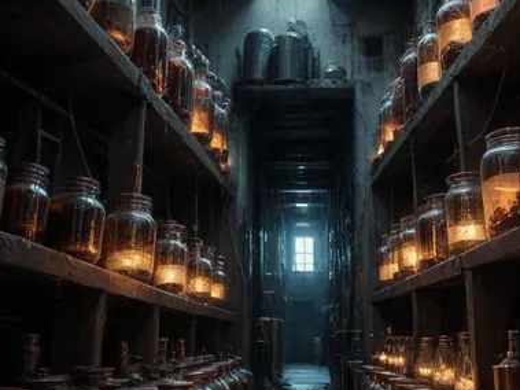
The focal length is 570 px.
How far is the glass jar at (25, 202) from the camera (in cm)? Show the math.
Opposite edges: (32, 163), (21, 237)
Physical size ≈ 31.6 cm
Size in the image = √((32 − 21)² + (237 − 163)²) = 75 px
Depth = focal length × physical size / size in the image = 570 × 31.6 / 75 = 240.2 cm
